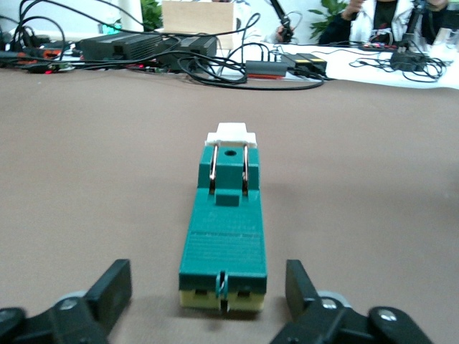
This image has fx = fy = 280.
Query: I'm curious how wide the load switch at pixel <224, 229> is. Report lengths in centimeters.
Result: 4.3
